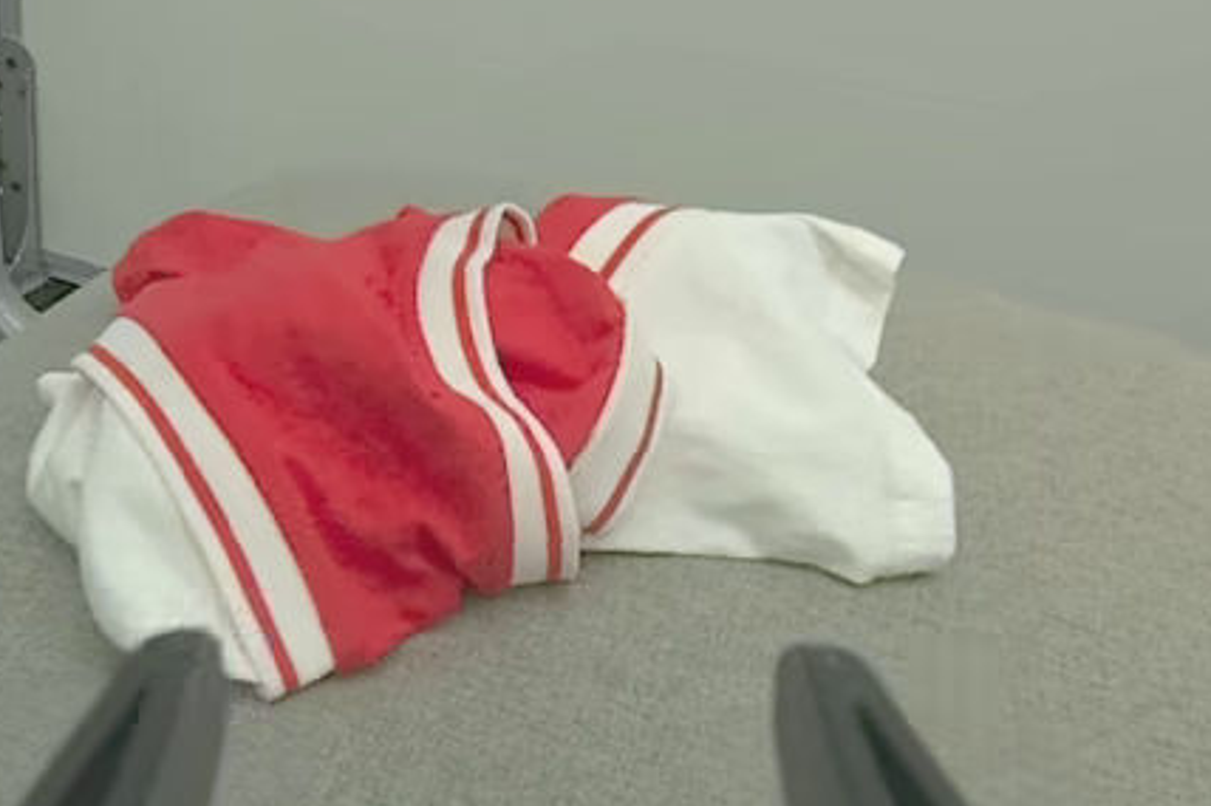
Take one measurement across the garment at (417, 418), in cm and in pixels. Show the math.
Real size ≈ 23.6 cm
Edge pixels: (32, 494), (879, 329)
Size in the image = √((879 − 32)² + (494 − 329)²) = 863 px
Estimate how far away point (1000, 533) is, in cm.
38.6
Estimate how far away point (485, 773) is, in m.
0.297
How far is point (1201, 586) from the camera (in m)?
0.379
